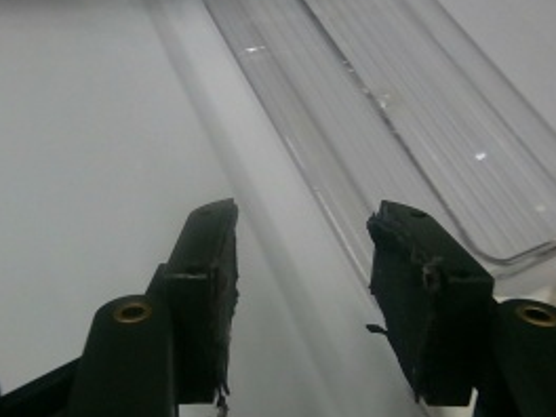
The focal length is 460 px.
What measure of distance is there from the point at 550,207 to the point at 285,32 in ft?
0.649

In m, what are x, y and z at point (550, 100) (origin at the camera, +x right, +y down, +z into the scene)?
(0.191, -0.076, 0.328)

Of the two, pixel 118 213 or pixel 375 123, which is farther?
pixel 375 123

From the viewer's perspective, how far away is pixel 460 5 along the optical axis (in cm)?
36.9

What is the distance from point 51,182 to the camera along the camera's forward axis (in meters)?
0.217

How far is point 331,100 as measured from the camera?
0.284m

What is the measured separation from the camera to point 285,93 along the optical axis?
278 mm

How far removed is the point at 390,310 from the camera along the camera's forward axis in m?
0.091

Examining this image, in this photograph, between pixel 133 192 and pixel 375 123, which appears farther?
pixel 375 123

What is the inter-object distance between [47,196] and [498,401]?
0.675ft

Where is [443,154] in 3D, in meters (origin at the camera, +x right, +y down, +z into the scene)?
(0.099, -0.032, 0.278)

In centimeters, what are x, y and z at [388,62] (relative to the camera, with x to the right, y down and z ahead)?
(7.4, -9.9, 31.5)

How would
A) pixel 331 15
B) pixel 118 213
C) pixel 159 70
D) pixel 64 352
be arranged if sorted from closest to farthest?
pixel 64 352 → pixel 118 213 → pixel 159 70 → pixel 331 15

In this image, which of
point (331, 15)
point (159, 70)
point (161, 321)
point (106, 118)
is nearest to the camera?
point (161, 321)

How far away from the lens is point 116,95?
0.831 ft

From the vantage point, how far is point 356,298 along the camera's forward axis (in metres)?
0.217

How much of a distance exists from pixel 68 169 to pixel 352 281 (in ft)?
0.492

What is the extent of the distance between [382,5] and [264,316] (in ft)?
0.858

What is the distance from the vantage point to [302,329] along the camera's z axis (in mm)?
204

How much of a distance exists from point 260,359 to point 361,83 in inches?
7.42

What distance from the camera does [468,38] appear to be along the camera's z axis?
0.347 m

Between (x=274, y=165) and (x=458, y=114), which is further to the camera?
(x=458, y=114)
